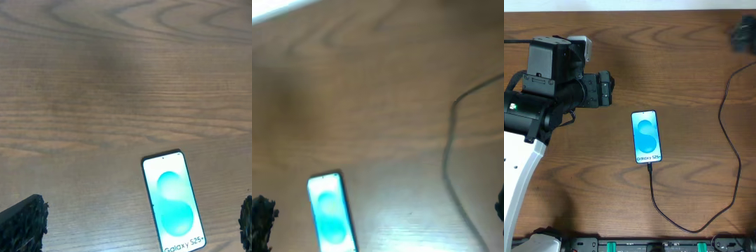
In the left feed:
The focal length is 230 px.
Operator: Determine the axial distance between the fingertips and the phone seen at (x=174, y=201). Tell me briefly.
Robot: Roughly 209 mm ahead of the tips.
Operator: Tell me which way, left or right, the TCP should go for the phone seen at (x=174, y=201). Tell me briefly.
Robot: Right, no doubt.
